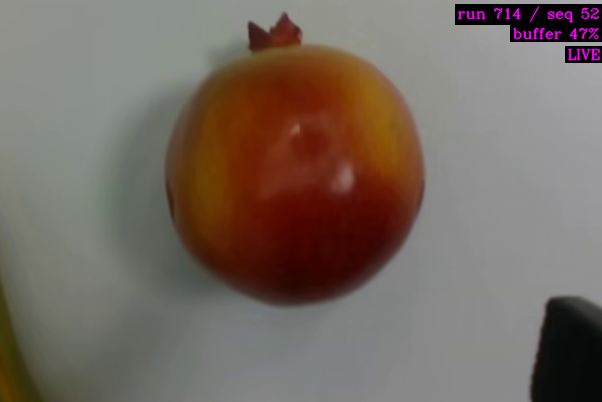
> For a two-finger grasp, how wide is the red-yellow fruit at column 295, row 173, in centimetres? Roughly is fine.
7
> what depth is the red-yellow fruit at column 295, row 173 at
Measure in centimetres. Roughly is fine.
18
